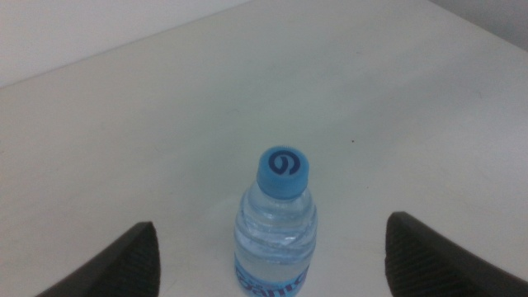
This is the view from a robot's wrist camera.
(1) Does a band rising from the image's bottom edge touch the bottle at 275,223 before it touches the blue cap at 283,164?
Solution: yes
(2) A scanner reads this picture one horizontal line at a time, beginning with the top line. Which of the bottle at 275,223 or the blue cap at 283,164 does it reach first?
Solution: the blue cap
